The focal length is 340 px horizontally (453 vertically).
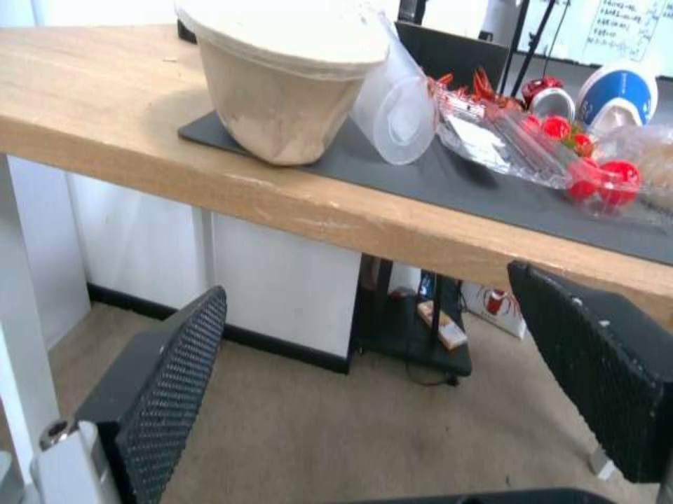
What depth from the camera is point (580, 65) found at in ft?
7.197

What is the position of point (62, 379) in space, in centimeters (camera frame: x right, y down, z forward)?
(-74.7, 24.4, 92.3)

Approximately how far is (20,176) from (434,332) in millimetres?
1191

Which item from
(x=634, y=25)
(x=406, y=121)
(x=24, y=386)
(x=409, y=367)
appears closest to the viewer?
(x=406, y=121)

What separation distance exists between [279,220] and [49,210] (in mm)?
1020

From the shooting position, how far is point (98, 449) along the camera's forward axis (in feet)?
0.211

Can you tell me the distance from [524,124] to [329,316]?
0.755 meters

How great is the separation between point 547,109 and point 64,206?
3.804ft

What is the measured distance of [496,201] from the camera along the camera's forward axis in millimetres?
248

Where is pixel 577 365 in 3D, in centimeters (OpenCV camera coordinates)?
(5.9, 1.9, 8.4)

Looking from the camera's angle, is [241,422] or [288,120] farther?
[241,422]

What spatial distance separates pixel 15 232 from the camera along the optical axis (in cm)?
39.7

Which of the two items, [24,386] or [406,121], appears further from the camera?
[24,386]

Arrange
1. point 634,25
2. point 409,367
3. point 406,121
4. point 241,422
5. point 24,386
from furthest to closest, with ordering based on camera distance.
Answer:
point 634,25, point 409,367, point 241,422, point 24,386, point 406,121

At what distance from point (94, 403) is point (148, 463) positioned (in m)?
0.015

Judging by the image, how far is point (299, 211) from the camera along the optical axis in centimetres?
20.9

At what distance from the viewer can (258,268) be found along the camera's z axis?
39.38 inches

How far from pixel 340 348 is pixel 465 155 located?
0.873 m

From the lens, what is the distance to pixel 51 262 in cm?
94.4

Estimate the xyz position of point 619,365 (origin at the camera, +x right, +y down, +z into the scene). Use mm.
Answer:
(59, 16, 71)

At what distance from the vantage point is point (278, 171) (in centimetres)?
22.7

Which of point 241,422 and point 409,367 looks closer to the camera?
point 241,422

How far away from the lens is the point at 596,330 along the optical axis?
7.7cm
